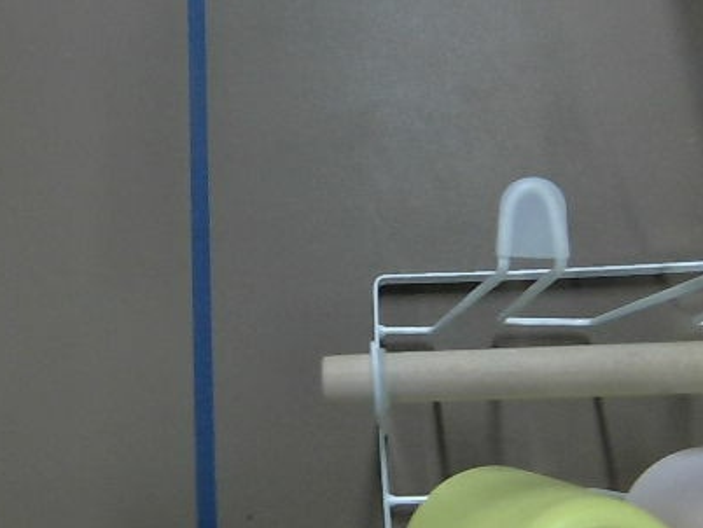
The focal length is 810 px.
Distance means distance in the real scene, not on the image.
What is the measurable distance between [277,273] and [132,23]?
171mm

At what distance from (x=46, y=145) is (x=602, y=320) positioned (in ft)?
0.990

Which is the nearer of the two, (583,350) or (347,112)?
(583,350)

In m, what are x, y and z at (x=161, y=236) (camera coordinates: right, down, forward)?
(-0.100, -0.014, 0.418)

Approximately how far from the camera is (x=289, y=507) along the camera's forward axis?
0.380 m

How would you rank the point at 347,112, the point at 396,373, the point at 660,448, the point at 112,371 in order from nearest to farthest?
the point at 396,373 < the point at 660,448 < the point at 112,371 < the point at 347,112

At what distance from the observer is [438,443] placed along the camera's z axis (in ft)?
1.254

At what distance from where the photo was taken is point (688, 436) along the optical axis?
37.6 cm

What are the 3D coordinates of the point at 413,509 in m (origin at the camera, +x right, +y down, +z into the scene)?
(0.028, 0.113, 0.375)

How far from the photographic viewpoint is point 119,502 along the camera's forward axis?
0.385 metres

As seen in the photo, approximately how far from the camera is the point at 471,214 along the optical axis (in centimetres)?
41.0

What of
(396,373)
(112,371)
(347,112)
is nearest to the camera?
(396,373)

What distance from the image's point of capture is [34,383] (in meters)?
0.403

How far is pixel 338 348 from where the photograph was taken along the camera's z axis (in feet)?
1.303

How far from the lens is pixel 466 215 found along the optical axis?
41.0 cm

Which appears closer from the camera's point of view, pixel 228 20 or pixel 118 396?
pixel 118 396

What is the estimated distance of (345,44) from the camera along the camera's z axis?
0.438 meters

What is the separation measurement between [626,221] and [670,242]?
2.2 cm

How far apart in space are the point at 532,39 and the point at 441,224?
0.112m

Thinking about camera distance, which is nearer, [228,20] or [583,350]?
[583,350]

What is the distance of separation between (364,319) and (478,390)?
184 millimetres

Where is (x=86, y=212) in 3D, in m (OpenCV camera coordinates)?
(-0.142, -0.028, 0.424)

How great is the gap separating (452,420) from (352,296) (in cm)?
7.6
